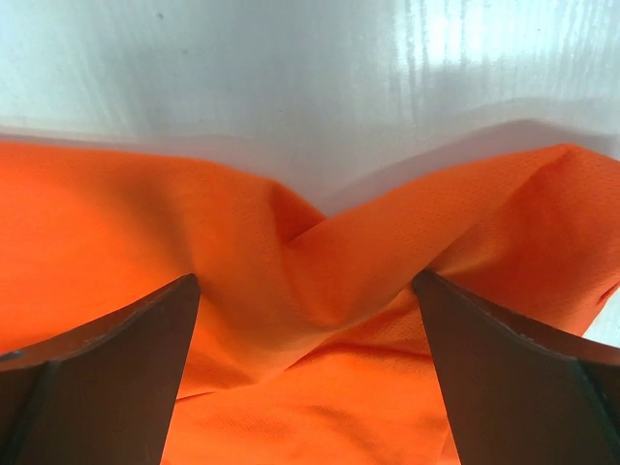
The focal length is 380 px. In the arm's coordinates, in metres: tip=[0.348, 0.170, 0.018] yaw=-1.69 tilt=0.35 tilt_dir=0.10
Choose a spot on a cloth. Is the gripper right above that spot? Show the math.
Cloth: pixel (145, 213)
Spot straight below the gripper: (307, 282)
Offset right in the image ≈ -0.056 m
Offset up in the image ≈ 0.032 m
Image right, in the arm's axes = (cos(yaw), sin(yaw)) = (cos(-1.69), sin(-1.69)) = (-0.119, -0.993)
Image up, in the arm's axes = (-sin(yaw), cos(yaw)) = (0.993, -0.119)
Move = offset right * image right + offset up * image up = -0.056 * (-0.119, -0.993) + 0.032 * (0.993, -0.119) = (0.038, 0.052) m
Target = tip + move = (0.348, 0.170) + (0.038, 0.052) = (0.386, 0.222) m
Length of the move = sqrt(0.038^2 + 0.052^2) = 0.064 m
Lined up (within 0.02 m)? 0.064 >= 0.02, so no
